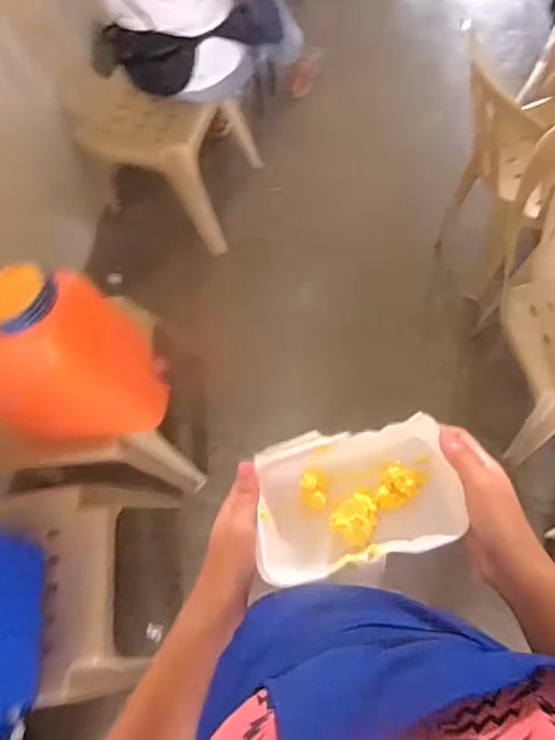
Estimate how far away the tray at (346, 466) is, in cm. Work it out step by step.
Edge pixels: (257, 541), (461, 483)
Physical span ~ 18.1 cm
Span in the image = sqrt((461 - 257)**2 + (541 - 483)**2) = 212 px
Focal length ~ 540 px
Distance = focal length * physical span / span in the image = 540 * 18.1 / 212 = 46.1 cm
